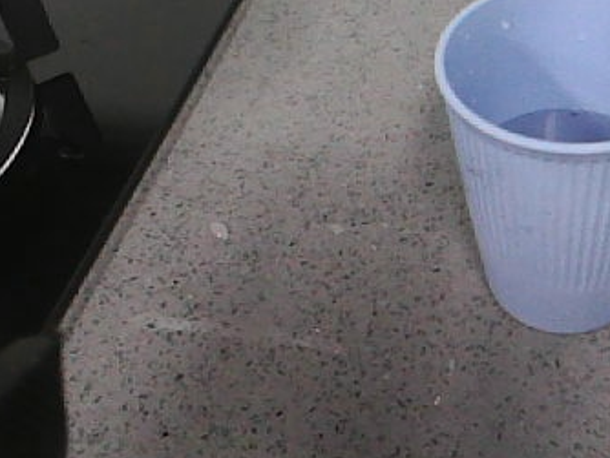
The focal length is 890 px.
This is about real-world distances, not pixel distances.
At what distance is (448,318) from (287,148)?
0.389 feet

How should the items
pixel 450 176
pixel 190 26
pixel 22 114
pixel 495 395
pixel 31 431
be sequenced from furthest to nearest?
pixel 190 26 > pixel 22 114 > pixel 450 176 > pixel 495 395 > pixel 31 431

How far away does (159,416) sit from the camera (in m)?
0.33

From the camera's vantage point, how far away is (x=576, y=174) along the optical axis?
0.782 ft

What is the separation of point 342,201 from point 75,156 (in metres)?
0.13

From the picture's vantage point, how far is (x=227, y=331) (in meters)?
0.34

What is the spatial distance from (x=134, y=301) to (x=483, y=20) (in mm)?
177

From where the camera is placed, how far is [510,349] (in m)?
0.32

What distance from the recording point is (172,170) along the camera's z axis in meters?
0.41

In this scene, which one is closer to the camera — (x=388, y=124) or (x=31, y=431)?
(x=31, y=431)

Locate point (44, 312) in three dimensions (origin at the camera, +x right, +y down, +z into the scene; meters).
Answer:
(-0.100, 0.032, 0.358)

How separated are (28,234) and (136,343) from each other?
7.7 cm

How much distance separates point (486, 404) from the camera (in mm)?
306

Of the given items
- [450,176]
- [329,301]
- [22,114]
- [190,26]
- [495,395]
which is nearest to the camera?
[495,395]

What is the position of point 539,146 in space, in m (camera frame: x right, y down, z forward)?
(0.062, -0.022, 0.233)

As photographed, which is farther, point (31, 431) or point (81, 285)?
point (81, 285)

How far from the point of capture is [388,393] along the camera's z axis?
31.6 centimetres

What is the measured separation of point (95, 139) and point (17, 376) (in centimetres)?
33.0

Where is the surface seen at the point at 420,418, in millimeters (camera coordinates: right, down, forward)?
(39, 64, 307)

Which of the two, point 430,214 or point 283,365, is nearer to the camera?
point 283,365

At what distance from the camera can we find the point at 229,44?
0.47m

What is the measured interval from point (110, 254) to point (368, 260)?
109mm

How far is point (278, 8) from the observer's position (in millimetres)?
481
